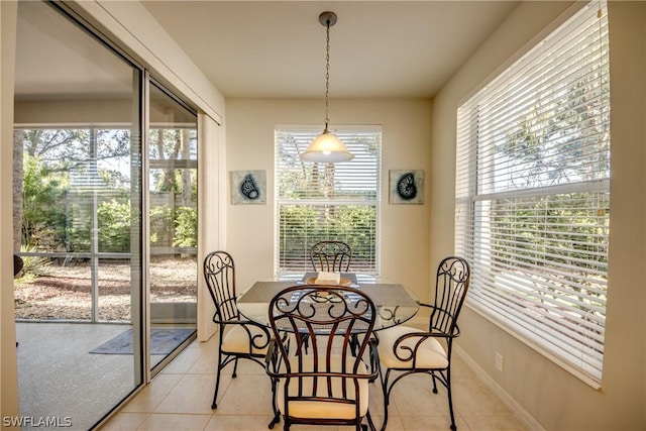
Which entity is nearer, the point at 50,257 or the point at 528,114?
the point at 50,257

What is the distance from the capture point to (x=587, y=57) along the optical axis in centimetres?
136

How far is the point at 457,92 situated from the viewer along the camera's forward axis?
2.68 m

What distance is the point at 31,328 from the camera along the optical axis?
53.9 inches

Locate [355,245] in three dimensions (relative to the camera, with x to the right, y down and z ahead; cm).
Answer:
(40, 37, 340)

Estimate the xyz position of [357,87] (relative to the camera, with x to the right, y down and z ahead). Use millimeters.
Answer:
(374, -1375, 3014)

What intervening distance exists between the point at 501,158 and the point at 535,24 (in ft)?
2.71

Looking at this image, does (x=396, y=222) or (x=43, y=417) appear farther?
(x=396, y=222)

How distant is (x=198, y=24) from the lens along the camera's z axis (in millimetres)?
2029

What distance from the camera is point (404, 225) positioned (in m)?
3.34

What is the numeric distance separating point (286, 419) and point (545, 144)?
2.01 m

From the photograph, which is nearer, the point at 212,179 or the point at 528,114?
the point at 528,114

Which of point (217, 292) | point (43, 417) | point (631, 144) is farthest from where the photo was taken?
point (217, 292)

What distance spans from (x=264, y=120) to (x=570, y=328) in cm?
323

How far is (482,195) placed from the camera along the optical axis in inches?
90.0

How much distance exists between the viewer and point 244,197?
336 cm

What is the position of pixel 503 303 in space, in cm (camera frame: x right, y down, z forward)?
(128, 62, 199)

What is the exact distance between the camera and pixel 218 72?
2.73m

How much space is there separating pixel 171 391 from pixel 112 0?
101 inches

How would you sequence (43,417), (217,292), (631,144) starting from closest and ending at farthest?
(631,144) < (43,417) < (217,292)

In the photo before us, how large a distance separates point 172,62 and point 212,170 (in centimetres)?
105

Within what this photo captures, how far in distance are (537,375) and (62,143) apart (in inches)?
117

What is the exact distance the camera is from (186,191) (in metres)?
2.71
